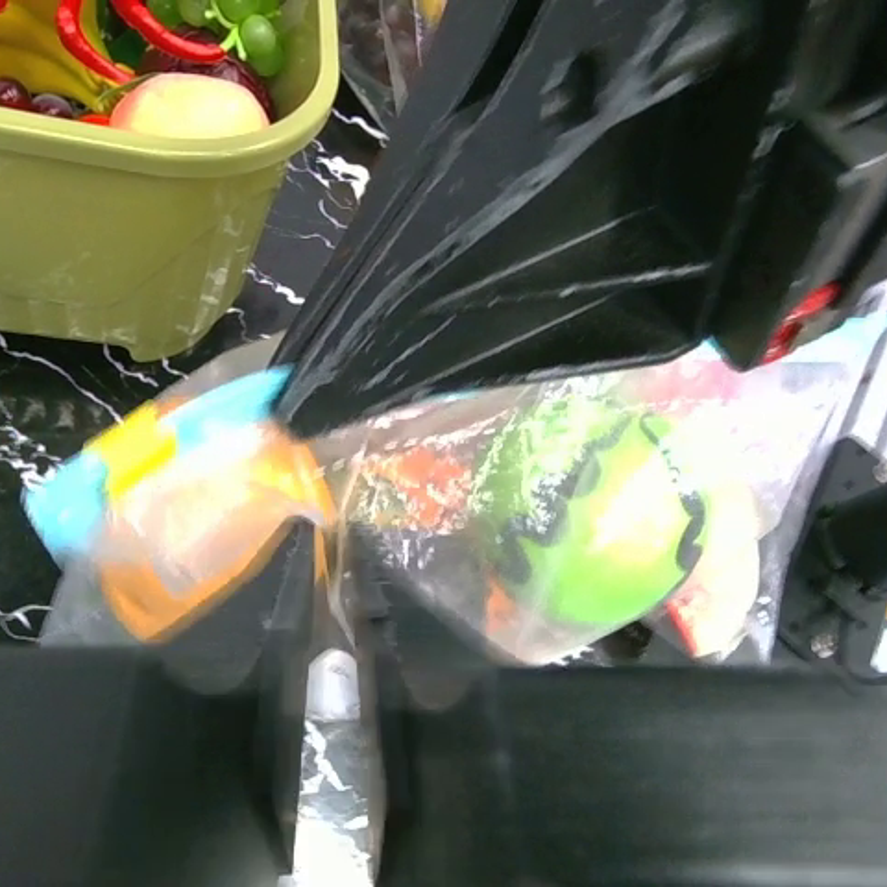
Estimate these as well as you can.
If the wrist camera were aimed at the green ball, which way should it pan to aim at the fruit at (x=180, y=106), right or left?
left
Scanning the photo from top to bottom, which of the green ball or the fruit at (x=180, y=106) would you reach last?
the green ball
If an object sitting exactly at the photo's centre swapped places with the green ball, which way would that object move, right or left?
right
